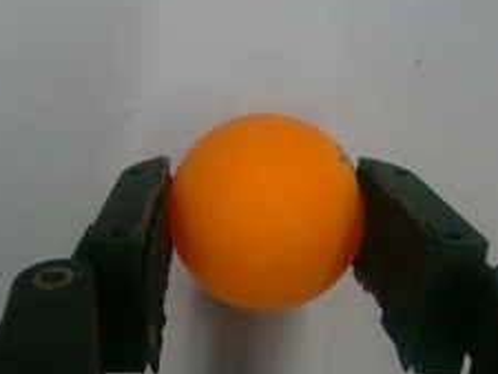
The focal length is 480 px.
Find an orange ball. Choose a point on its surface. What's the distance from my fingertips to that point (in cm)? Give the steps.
Where the fingertips would meet: at (262, 197), depth ≈ 11.4 cm
Orange ball: at (264, 198), depth ≈ 7.6 cm
Forward = object depth - fingertip depth = 7.6 - 11.4 = -3.8 cm
Right of the fingertips ≈ -0.3 cm
Down from the fingertips ≈ -0.2 cm
Distance = √(forward² + right² + down²) = √((-3.8)² + (-0.3)² + (-0.2)²) = 3.8 cm
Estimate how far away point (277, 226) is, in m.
0.075
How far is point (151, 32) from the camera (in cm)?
15.4
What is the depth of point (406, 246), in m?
0.075
